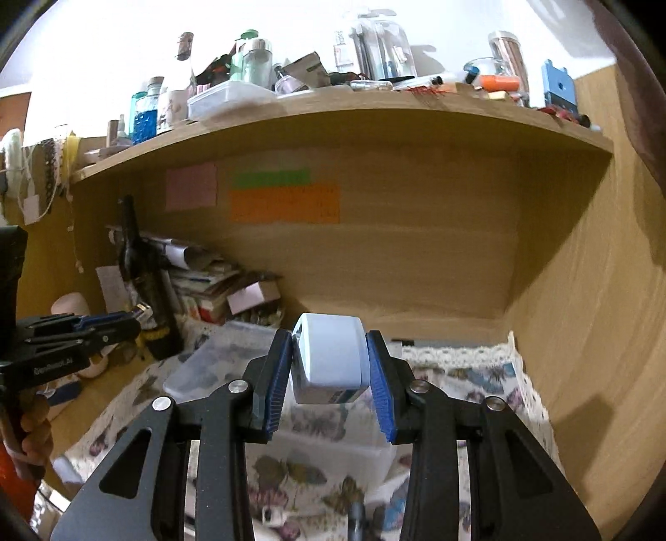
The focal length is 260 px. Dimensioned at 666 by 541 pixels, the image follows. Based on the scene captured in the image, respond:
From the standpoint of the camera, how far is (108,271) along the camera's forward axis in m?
0.367

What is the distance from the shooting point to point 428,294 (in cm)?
42.4

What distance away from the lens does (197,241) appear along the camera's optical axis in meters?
0.493

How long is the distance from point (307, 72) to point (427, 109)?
0.094m

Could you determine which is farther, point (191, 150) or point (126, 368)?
point (126, 368)

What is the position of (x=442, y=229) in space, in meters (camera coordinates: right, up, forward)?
(0.186, 0.074, 0.380)

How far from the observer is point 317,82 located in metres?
0.160

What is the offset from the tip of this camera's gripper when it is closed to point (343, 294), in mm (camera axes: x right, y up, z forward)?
(28, 2, 334)

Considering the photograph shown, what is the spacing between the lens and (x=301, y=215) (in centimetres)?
42.6

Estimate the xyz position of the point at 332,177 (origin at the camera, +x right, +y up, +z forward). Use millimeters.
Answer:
(9, 158, 391)

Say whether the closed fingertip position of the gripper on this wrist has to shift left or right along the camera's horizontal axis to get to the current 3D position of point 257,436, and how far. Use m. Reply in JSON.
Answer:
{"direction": "left", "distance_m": 0.022}

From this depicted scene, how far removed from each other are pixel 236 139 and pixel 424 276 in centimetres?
35.2

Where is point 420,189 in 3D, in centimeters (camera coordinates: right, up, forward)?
(14.5, 13.4, 36.5)

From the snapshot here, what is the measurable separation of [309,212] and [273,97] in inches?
10.04

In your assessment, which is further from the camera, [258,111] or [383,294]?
[383,294]

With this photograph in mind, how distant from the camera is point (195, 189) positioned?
1.478ft

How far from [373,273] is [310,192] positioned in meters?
0.173

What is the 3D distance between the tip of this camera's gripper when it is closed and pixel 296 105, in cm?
17.6

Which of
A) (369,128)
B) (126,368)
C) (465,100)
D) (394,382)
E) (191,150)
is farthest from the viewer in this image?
(126,368)

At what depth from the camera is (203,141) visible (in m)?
0.229

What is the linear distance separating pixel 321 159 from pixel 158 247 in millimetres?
309

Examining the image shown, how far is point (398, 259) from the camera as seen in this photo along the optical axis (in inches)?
16.38

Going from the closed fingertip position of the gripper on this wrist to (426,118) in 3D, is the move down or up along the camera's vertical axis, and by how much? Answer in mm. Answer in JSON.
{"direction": "up", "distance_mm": 171}

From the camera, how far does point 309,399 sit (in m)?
0.105

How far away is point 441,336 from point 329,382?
41.4 cm

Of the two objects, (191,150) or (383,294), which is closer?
(191,150)

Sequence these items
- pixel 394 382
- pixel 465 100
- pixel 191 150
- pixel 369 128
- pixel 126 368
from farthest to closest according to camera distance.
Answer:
pixel 126 368
pixel 191 150
pixel 369 128
pixel 465 100
pixel 394 382
